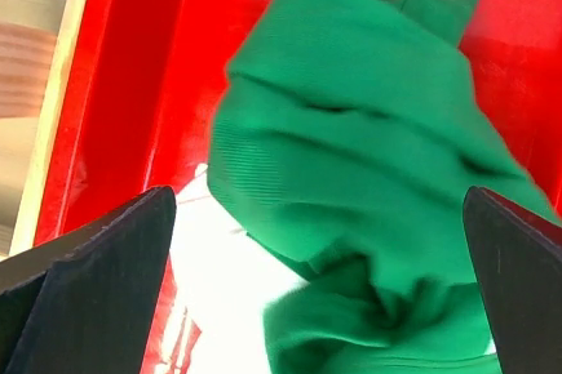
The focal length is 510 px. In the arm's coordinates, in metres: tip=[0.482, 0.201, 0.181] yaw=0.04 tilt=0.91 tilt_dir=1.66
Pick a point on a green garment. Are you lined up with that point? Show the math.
Green garment: pixel (354, 139)
Going straight down, the gripper lands at: (330, 184)
Gap right in the picture ≈ 0.010 m
Gap up in the picture ≈ 0.020 m
Picture right, in the arm's axes = (cos(yaw), sin(yaw)) = (cos(0.04), sin(0.04)) = (0.999, 0.040)
Picture up, in the arm's axes = (-sin(yaw), cos(yaw)) = (-0.040, 0.999)
Move = gap right * picture right + gap up * picture up = 0.010 * (0.999, 0.040) + 0.020 * (-0.040, 0.999) = (0.009, 0.020) m
New position = tip + move = (0.482, 0.201) + (0.009, 0.020) = (0.491, 0.221) m
Length of the move = sqrt(0.009^2 + 0.020^2) = 0.022 m
Lined up (within 0.02 m)? 0.022 >= 0.02, so no
